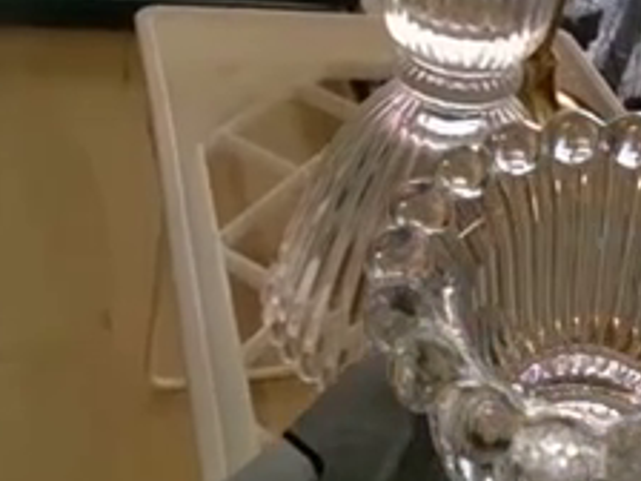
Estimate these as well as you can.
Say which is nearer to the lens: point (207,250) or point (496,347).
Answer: Point (496,347) is the nearer one.
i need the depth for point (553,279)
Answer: I'd estimate 9.2 centimetres.
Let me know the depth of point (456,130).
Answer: 16.7 centimetres or so.
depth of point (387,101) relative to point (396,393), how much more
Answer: It's 9.3 centimetres deeper.
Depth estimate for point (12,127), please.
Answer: Approximately 47.0 centimetres.
